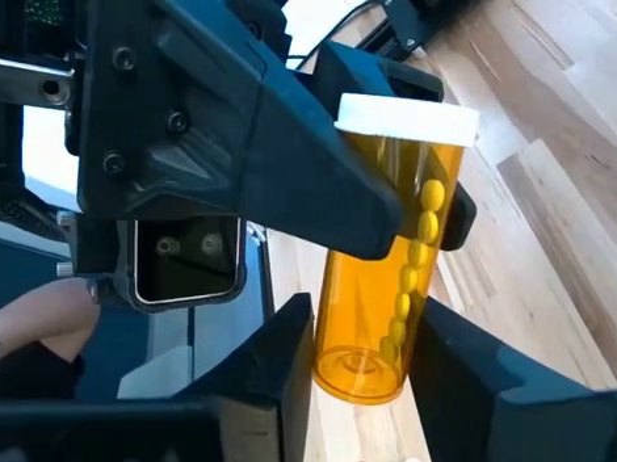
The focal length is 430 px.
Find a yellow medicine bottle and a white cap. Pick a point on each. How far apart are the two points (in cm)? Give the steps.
Yellow medicine bottle: at (410, 135), depth ≈ 8.3 cm
White cap: at (374, 116), depth ≈ 8.3 cm
Offset in the image plane ≈ 0.8 cm
Depth offset = 8.3 - 8.3 = 0.0 cm
Distance = √(offset in the image plane² + depth offset²) = √(0.8² + 0.0²) = 0.8 cm
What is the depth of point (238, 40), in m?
0.092
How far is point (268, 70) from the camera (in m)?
0.091
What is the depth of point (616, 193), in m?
0.315
